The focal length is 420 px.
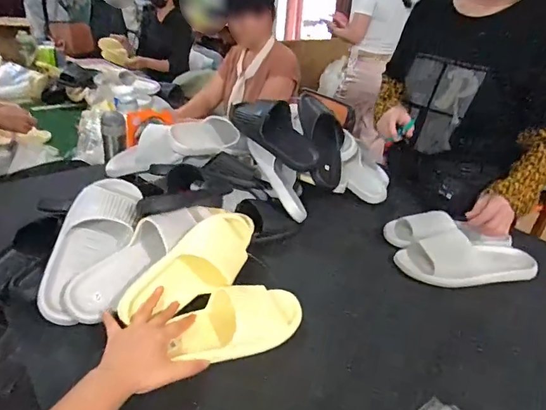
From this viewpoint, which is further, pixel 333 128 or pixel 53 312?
pixel 333 128

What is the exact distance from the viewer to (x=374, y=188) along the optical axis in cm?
105.4

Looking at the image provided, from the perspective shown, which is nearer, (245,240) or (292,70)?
(245,240)

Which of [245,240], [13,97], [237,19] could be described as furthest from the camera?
[13,97]

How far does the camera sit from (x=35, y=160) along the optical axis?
4.530 ft

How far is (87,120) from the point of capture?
173.9cm

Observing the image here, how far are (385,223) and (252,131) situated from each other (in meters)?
0.371

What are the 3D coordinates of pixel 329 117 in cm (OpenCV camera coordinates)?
(13.9, -21.6, 102.4)

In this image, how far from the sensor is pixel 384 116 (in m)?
1.062

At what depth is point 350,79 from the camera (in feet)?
9.065

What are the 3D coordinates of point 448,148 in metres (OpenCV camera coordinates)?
(0.430, -0.139, 1.023)

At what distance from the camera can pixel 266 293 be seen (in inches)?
25.79

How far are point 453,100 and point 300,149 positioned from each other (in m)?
0.399

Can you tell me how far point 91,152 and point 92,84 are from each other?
82.2 cm

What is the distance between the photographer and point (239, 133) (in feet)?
3.316

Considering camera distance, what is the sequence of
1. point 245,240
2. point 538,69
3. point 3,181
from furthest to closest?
point 3,181
point 538,69
point 245,240

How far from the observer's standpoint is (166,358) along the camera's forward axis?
542mm

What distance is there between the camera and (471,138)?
1.031 metres

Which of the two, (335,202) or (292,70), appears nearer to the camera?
(335,202)

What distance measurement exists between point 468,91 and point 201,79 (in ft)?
5.476

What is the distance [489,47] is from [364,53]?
175.7 cm

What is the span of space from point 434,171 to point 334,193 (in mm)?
255

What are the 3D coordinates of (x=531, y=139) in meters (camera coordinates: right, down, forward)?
(0.595, -0.151, 0.962)
